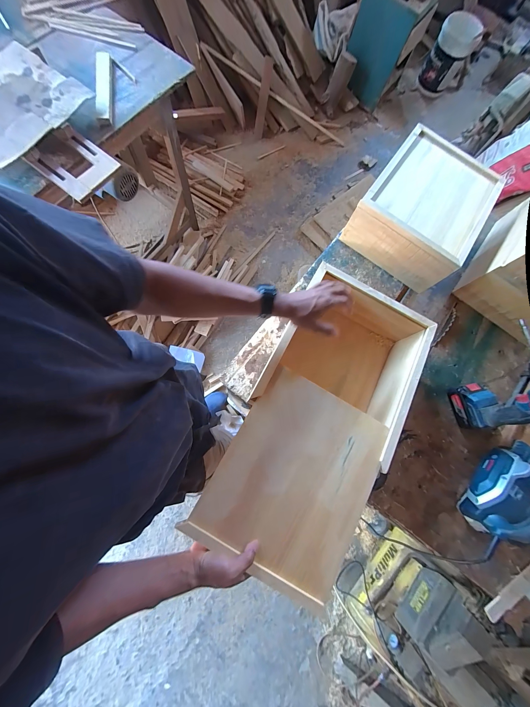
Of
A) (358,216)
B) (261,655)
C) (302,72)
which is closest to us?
(358,216)

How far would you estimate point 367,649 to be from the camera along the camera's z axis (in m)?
1.216

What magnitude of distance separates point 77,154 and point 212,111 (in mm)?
1275

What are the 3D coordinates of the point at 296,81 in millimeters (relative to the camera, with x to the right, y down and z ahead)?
(219, -1894, 1692)

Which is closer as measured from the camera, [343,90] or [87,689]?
[87,689]

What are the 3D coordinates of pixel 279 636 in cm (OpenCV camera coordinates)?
(7.0, 136.8, 117.6)

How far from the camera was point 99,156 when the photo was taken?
78.4 cm

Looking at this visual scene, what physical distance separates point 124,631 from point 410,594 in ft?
4.233

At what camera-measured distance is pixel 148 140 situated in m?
1.647

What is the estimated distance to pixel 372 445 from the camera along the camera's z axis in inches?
19.29

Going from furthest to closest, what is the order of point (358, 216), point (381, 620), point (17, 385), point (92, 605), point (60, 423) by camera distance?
point (381, 620), point (358, 216), point (92, 605), point (60, 423), point (17, 385)

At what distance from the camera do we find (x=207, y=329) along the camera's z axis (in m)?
1.454

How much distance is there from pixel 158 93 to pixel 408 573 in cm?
216.5

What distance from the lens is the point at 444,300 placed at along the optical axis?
753 mm

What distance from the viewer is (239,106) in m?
1.597

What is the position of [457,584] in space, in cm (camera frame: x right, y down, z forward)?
(73.2, 87.6, 92.3)

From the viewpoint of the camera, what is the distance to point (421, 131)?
2.266 ft

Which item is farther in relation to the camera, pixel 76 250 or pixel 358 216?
pixel 358 216

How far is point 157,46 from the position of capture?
92.7cm

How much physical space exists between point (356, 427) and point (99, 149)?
113.0 cm

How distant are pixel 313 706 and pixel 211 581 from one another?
148.8 cm

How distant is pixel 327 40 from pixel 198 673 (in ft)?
12.075

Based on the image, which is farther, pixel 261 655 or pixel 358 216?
pixel 261 655
